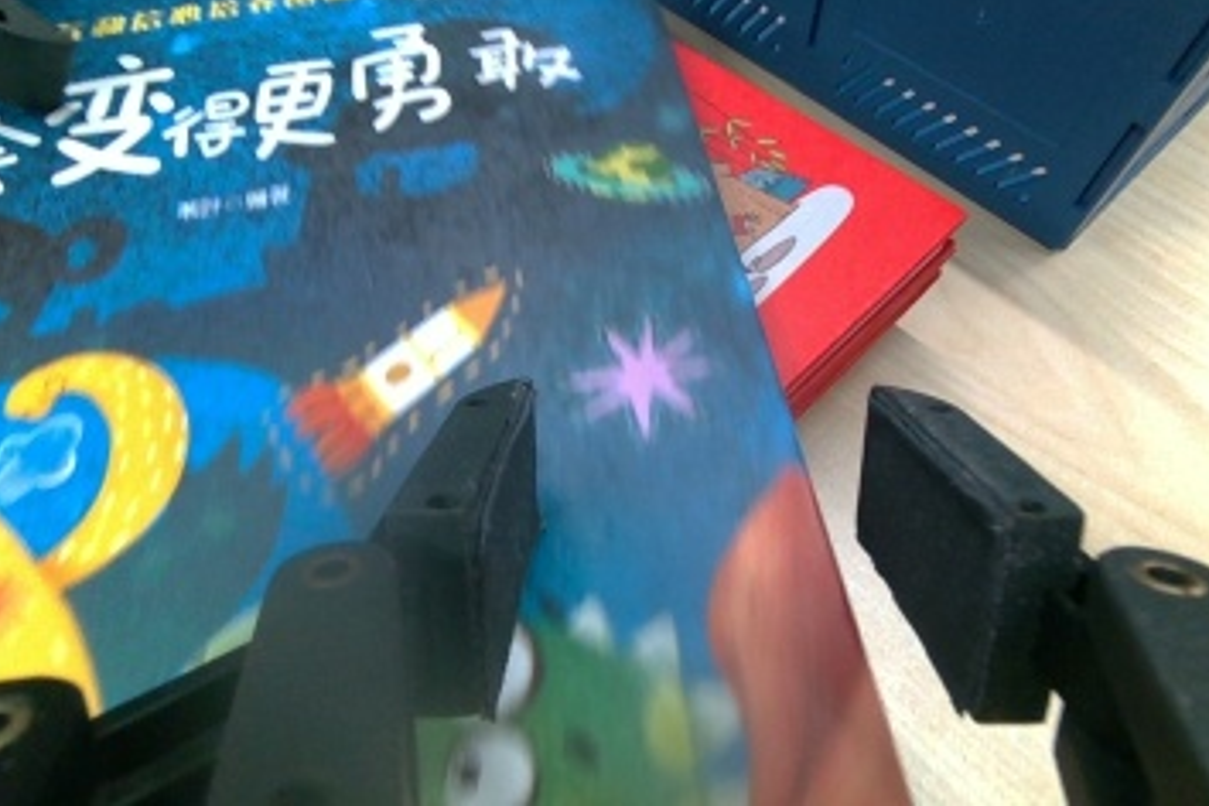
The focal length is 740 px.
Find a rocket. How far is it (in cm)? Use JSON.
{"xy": [346, 411], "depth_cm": 10.4}
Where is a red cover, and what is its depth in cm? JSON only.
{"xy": [845, 227], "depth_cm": 14.5}
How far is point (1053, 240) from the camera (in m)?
0.19
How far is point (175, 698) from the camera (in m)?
0.06
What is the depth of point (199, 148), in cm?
15.3
